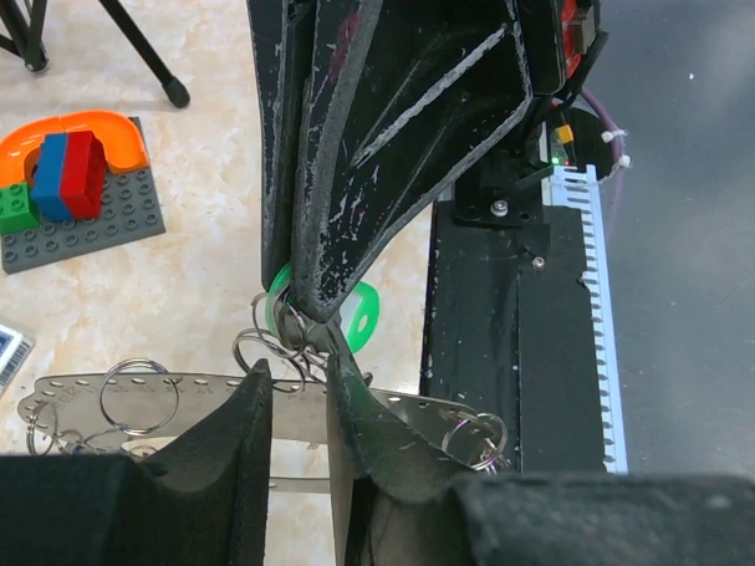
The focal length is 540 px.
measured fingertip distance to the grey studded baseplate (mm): 340
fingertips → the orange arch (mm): 396
